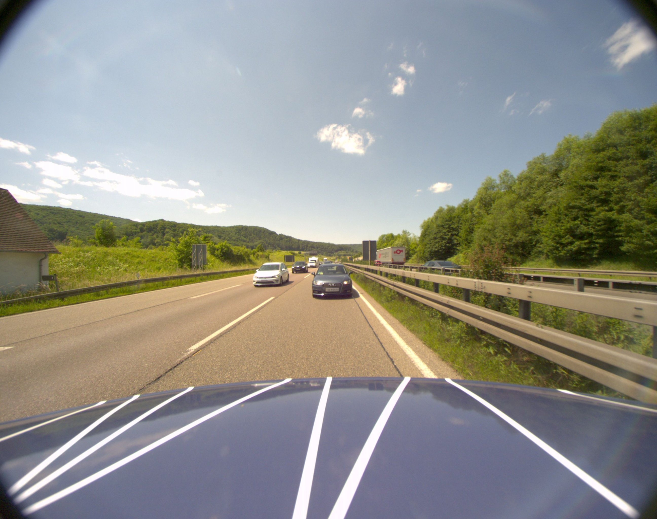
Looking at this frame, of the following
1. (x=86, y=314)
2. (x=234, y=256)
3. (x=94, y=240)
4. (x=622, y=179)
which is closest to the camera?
(x=86, y=314)

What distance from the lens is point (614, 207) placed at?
1849 cm

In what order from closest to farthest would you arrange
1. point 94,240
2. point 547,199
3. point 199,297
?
1. point 199,297
2. point 547,199
3. point 94,240

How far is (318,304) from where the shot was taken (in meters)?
8.76

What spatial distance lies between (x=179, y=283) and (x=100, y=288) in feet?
18.5

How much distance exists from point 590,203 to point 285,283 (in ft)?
92.2

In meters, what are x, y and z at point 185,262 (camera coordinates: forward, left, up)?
(28.24, 17.65, -0.05)

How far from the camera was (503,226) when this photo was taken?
2989 cm

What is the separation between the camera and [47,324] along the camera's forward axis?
23.6 ft

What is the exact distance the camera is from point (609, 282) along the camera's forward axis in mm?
15713

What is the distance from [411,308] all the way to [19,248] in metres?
21.6

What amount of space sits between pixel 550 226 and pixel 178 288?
3537 centimetres

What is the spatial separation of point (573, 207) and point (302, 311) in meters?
30.1

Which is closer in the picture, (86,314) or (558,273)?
(86,314)

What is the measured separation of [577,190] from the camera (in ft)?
72.7

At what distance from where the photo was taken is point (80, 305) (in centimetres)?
1034

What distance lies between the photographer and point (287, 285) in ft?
53.1

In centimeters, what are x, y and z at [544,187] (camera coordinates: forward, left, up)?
(2868, -2663, 931)

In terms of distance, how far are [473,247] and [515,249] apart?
8.38 metres

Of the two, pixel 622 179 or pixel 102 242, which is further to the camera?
pixel 102 242

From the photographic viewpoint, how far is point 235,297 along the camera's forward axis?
11348 mm

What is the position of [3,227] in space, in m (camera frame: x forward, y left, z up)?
(13.61, 19.26, 2.06)

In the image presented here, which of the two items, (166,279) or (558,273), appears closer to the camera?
(166,279)
